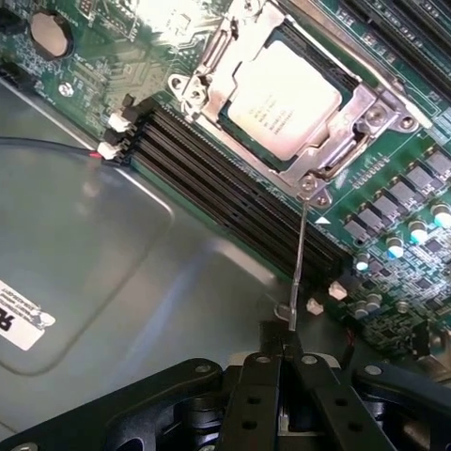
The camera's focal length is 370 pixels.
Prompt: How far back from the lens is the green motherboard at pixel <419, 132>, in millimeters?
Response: The depth is 163 millimeters.

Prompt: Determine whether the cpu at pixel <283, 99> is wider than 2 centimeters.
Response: yes

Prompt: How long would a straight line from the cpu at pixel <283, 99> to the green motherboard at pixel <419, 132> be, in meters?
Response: They're about 0.06 meters apart.

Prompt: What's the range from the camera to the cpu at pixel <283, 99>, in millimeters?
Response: 165 millimeters, roughly.

